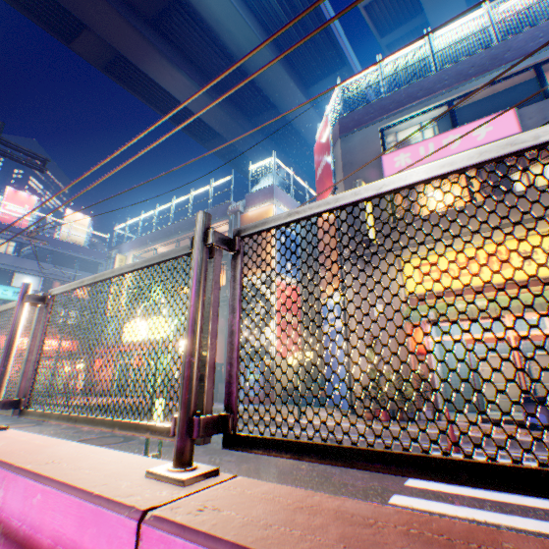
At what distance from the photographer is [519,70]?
1038 centimetres

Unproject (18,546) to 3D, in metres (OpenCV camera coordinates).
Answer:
(-1.12, 1.18, 1.48)

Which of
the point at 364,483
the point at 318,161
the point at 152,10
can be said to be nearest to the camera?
the point at 364,483

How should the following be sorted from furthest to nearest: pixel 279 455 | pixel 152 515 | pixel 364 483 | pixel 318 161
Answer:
pixel 318 161
pixel 364 483
pixel 279 455
pixel 152 515

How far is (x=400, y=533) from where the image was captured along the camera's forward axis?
90cm

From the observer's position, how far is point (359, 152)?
44.0 feet

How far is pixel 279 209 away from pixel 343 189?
21.9 feet

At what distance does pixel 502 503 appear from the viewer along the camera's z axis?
4181 millimetres

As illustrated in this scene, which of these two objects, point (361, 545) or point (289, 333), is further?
point (289, 333)

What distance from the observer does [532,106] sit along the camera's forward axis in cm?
983

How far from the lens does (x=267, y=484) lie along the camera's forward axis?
4.36 feet

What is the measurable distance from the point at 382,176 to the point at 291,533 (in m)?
13.3

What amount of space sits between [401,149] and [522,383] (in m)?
8.95

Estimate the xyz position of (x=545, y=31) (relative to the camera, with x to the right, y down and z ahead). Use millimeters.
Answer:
(9371, -8394, 10066)

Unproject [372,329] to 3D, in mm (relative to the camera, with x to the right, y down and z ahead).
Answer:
(3568, 1953, 11330)

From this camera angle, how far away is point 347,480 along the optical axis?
5215 millimetres

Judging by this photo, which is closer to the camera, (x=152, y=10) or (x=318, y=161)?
(x=318, y=161)

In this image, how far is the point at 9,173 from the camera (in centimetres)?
7445

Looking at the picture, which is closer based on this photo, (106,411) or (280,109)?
(106,411)

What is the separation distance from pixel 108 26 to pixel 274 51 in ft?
38.5

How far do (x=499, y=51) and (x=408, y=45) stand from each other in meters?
10.5

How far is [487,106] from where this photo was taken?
11.3 m

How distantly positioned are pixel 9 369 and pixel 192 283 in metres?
2.50
